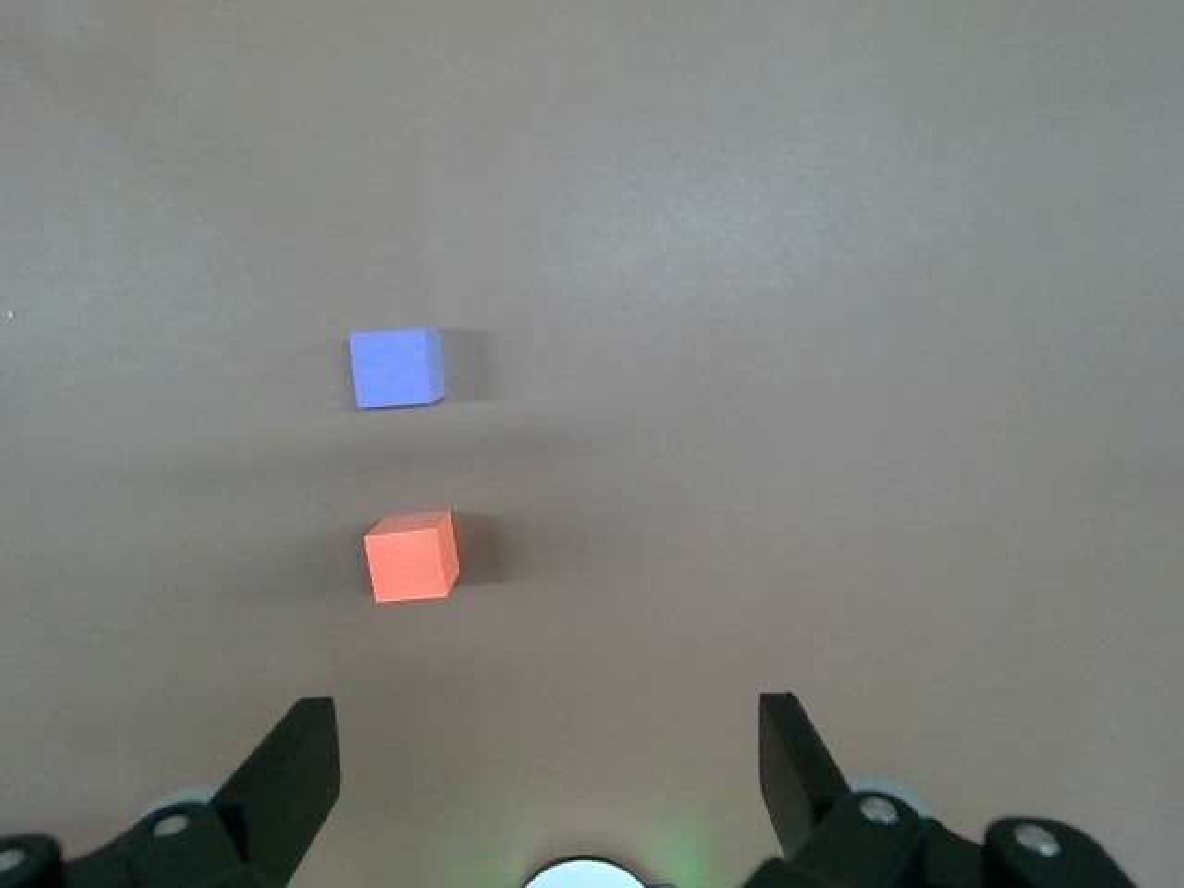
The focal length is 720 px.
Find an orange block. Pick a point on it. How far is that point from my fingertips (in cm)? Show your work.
Where the fingertips would meet: pixel (549, 707), depth ≈ 16.4 cm
Orange block: pixel (409, 546), depth ≈ 60.0 cm
Forward = object depth − fingertip depth = 60.0 − 16.4 = 43.6 cm
Right of the fingertips ≈ -14.6 cm
Down from the fingertips ≈ 2.4 cm
Total distance = √(forward² + right² + down²) = √(43.6² + (-14.6)² + 2.4²) = 46.0 cm
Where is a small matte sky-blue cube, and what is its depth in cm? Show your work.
Position in the image: (396, 361)
Edge pixels: (395, 329), (400, 406)
Size in pixels = √((400 − 395)² + (406 − 329)²) = 77 px
Real size ≈ 6.2 cm
Depth = focal length × real size ÷ size in pixels = 720 × 6.2 ÷ 77 = 58.0 cm
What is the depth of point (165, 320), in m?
0.625
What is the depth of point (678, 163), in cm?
60.4
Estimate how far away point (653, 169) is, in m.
0.604
